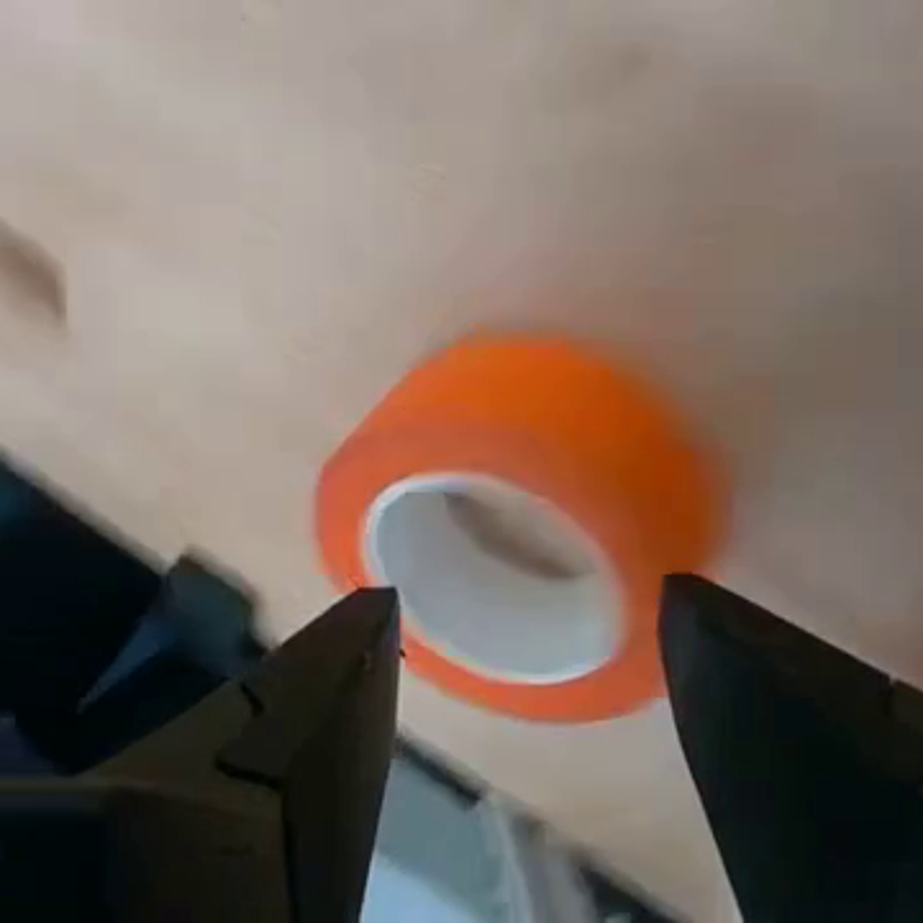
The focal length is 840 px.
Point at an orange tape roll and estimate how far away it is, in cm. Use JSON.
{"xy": [516, 426], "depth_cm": 11.2}
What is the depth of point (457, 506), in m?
0.139
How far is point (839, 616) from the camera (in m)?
0.132
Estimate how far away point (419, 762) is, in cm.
23.9
